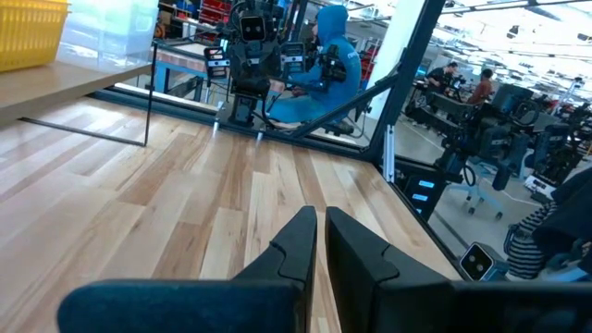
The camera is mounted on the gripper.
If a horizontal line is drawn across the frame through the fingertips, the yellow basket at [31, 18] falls above it.
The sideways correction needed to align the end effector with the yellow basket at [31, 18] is 25 cm to the left.
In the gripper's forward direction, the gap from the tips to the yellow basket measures 21 cm.
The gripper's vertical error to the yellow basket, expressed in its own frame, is 9 cm up.
